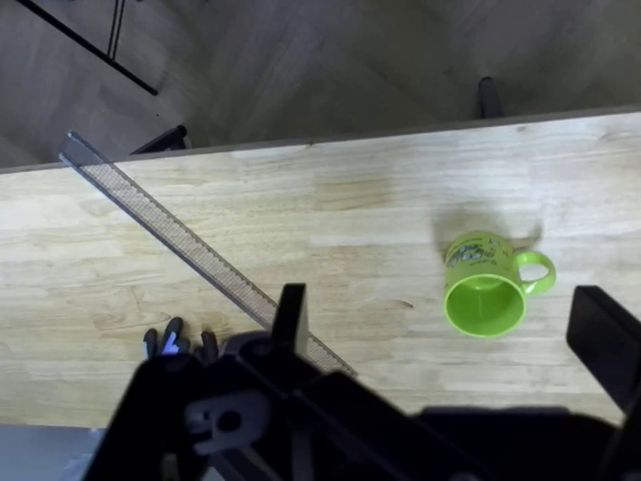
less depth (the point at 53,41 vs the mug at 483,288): the mug at 483,288
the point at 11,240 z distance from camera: 75.9 cm
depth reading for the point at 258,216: 63.7 cm
